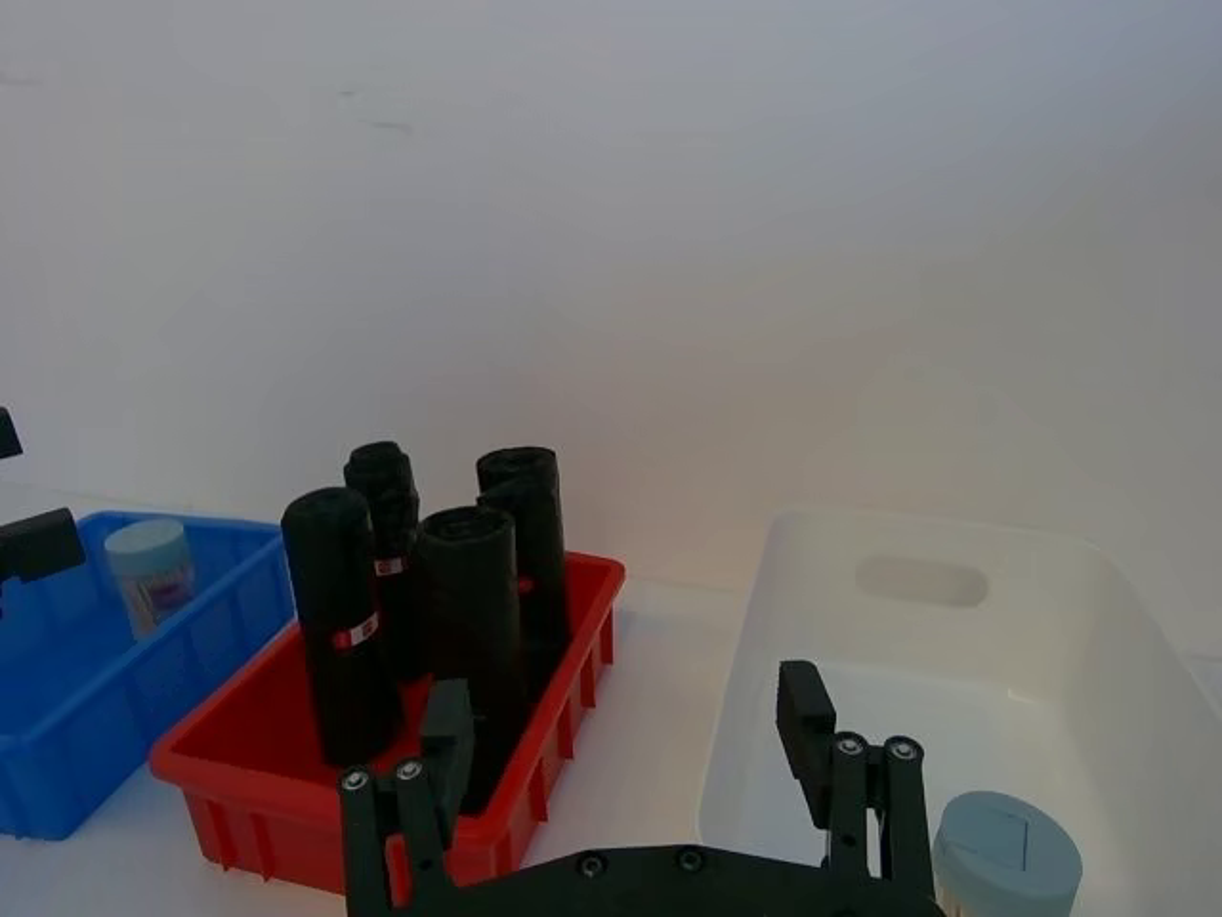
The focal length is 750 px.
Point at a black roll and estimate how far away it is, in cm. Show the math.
Position in the image: (329, 543)
Edges: (302, 633), (379, 620)
Apparent size = sqrt((379 - 302)^2 + (633 - 620)^2) = 78 px
Real size ≈ 3.9 cm
Depth = focal length * real size / apparent size = 750 * 3.9 / 78 = 37.5 cm
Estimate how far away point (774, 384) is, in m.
0.530
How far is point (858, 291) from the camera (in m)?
0.491
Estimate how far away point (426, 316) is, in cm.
59.2
